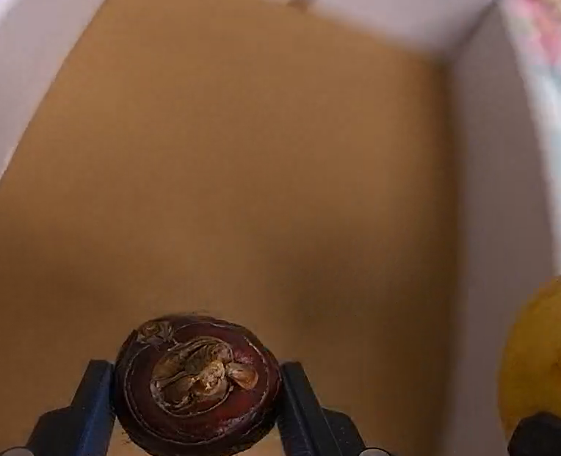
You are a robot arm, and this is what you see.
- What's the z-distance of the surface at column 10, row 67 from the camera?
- 186 mm
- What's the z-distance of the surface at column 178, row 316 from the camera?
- 109 mm
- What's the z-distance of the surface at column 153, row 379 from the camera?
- 95 mm
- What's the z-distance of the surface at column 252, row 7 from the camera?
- 329 mm
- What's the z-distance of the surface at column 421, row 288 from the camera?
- 276 mm
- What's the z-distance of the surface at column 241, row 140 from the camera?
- 276 mm
